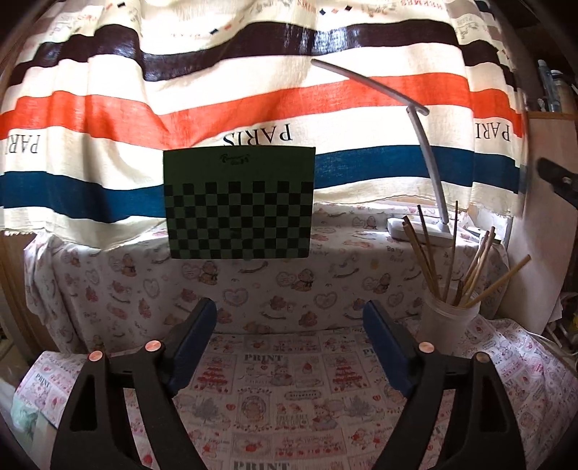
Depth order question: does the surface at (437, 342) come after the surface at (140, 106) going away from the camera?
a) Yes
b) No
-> a) Yes
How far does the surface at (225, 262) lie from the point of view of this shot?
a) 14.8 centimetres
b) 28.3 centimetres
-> b) 28.3 centimetres
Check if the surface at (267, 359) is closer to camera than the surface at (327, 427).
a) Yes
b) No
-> b) No
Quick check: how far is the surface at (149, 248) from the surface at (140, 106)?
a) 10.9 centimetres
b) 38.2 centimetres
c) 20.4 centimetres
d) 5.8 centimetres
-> c) 20.4 centimetres
